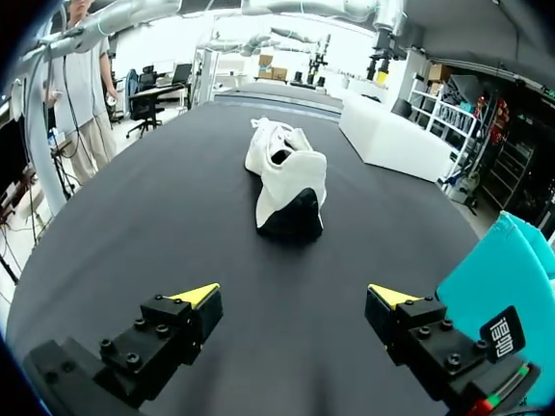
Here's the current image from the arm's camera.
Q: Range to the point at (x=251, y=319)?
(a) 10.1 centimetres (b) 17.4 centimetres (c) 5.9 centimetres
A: (b) 17.4 centimetres
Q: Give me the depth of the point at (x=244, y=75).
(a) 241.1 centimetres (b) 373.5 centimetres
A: (b) 373.5 centimetres
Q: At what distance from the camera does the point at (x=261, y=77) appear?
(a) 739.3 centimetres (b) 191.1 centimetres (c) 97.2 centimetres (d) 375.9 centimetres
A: (d) 375.9 centimetres
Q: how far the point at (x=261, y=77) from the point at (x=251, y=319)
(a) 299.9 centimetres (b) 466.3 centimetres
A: (b) 466.3 centimetres
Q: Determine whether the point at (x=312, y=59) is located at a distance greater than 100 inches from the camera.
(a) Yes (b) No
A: (b) No
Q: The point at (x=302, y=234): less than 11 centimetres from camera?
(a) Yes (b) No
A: (b) No
